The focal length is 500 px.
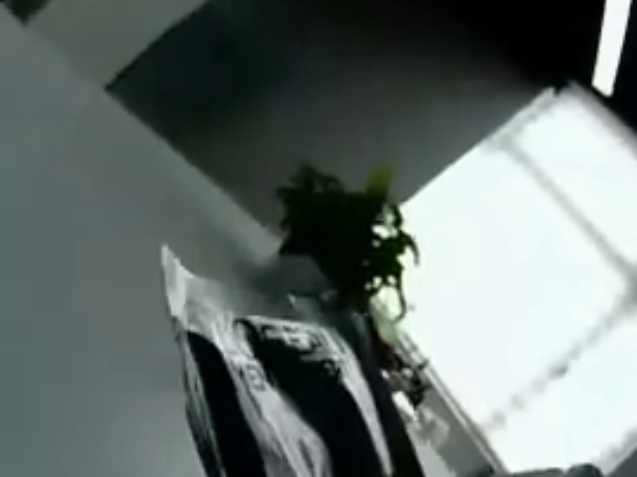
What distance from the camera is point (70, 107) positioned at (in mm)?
742

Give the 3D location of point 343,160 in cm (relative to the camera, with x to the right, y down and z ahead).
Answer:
(14.2, -43.6, 278.3)

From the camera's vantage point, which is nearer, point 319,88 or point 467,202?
point 467,202

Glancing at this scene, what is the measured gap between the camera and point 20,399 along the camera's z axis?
0.782 ft

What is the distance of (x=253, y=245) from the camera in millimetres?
1392

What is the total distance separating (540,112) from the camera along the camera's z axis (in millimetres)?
2647

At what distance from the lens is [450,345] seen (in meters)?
2.38

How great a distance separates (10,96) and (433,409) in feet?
7.03

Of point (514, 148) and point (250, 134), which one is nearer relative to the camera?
point (514, 148)

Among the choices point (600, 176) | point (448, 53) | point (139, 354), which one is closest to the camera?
point (139, 354)

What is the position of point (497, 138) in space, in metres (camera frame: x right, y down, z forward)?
(1.003, -0.569, 2.658)

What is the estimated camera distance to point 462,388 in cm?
230.0

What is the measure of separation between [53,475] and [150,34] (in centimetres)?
296.7

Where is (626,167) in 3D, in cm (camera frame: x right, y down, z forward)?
(173.0, -44.0, 243.5)

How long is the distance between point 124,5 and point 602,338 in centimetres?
307.3

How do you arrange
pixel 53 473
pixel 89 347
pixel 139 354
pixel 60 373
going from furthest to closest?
pixel 139 354 → pixel 89 347 → pixel 60 373 → pixel 53 473

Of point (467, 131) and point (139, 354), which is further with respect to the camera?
point (467, 131)

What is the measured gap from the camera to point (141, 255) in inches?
22.87

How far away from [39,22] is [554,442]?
132.92 inches

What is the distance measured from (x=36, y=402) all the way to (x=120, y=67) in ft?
9.71

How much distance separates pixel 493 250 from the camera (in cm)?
248.2

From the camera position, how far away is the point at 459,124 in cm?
271.5

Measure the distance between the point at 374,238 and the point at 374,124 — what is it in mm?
1819
